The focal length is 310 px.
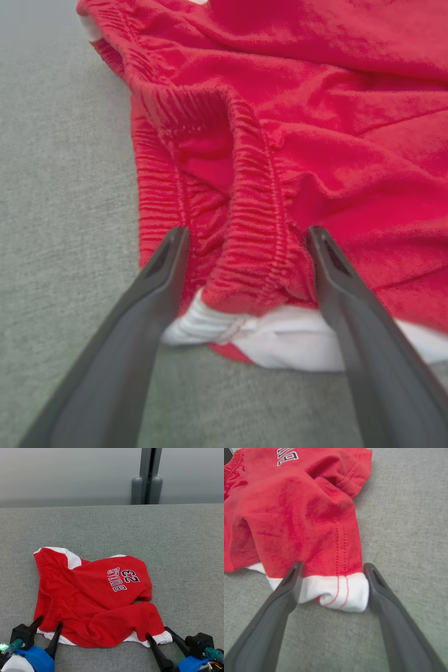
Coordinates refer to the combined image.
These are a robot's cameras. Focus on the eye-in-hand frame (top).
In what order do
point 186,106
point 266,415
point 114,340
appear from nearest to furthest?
point 114,340 < point 266,415 < point 186,106

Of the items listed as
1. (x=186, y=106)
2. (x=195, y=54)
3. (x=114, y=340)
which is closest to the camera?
(x=114, y=340)

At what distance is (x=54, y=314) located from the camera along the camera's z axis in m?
0.11

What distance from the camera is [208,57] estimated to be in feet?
0.47

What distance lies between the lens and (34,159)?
159 mm

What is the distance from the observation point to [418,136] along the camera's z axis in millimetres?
104

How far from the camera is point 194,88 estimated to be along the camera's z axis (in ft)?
0.37

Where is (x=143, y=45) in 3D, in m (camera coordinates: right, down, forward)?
(-0.041, -0.091, 0.158)

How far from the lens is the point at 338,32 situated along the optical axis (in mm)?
119

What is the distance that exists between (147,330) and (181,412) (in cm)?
3.9

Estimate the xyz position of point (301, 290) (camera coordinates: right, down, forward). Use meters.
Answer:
(0.025, 0.021, 0.096)

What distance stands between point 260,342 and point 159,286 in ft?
0.12

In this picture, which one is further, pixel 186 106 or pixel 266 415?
pixel 186 106

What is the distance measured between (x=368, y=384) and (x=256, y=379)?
4.5 cm

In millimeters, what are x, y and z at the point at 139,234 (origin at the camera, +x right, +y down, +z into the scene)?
(-34, 4, 127)

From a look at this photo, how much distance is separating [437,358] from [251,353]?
5.7 cm

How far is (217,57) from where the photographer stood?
14.3cm

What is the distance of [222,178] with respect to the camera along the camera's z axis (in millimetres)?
123

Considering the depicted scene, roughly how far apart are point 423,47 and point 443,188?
0.06 metres

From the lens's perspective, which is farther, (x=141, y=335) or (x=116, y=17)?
(x=116, y=17)

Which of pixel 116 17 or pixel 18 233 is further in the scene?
pixel 116 17

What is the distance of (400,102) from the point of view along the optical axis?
0.365 feet

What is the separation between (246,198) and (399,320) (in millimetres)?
61
